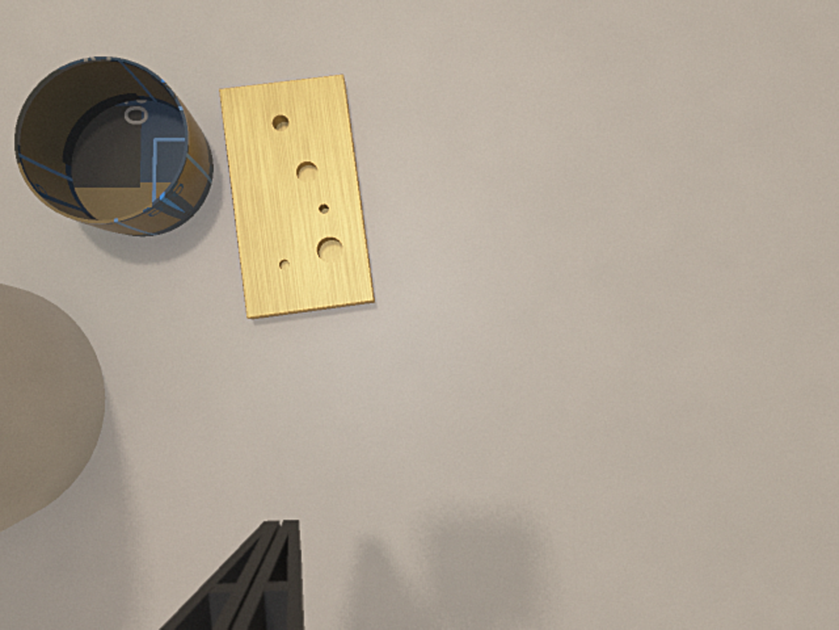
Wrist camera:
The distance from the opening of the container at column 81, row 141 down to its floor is 3 cm.
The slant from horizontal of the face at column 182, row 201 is 87 deg.
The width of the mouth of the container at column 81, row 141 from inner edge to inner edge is 6 cm.
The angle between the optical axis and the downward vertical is 4 deg.
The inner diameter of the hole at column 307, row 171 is 1 cm.
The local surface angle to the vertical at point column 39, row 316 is 4 deg.
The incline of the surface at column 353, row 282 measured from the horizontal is 0 deg.
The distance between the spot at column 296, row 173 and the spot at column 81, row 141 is 10 cm.
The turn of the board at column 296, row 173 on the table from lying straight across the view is 82 deg.
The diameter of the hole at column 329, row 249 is 1 cm.
